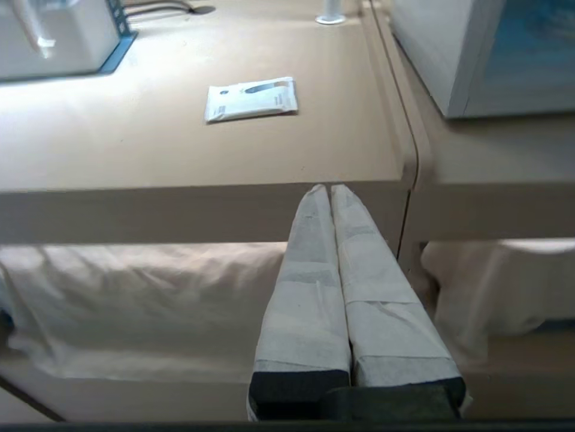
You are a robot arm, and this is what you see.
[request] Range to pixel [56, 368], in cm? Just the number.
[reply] 82.2
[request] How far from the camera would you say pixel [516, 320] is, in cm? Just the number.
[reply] 74.4
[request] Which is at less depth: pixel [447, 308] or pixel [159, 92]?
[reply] pixel [159, 92]
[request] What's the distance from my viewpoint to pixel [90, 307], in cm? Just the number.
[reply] 81.5
